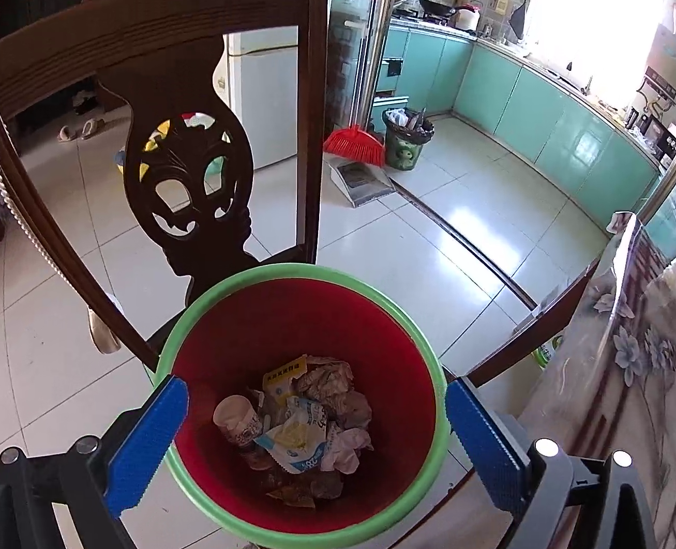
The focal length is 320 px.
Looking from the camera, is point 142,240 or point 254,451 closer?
point 254,451

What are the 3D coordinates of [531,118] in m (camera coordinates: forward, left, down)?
(1.877, -1.481, -1.194)

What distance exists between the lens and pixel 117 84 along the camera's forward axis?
209mm

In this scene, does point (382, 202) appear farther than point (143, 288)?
Yes

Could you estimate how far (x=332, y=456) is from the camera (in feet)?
1.01

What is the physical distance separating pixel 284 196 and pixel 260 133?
0.32 metres

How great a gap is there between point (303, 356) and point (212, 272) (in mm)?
177

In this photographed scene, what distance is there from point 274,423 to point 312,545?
0.676 feet

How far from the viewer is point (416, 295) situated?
115.7cm

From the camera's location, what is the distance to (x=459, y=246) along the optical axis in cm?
135.8

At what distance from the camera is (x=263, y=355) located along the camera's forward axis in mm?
381

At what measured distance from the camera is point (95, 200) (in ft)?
4.10

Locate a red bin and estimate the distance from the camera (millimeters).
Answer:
[302,409], 347 millimeters

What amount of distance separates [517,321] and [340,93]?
4.269 feet

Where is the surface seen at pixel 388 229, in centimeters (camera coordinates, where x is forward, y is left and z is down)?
(134.6, -21.5, -19.2)

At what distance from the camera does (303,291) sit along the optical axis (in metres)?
0.31

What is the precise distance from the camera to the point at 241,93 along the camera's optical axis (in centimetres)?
111.1

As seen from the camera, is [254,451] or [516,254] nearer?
[254,451]
